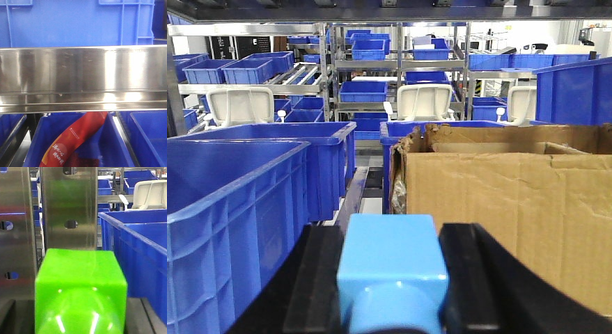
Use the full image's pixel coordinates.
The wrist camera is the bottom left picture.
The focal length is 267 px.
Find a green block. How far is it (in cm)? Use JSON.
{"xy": [82, 279], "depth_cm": 9.3}
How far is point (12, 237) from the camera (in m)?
0.243
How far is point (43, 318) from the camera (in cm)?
8.8
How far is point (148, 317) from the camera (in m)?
0.097
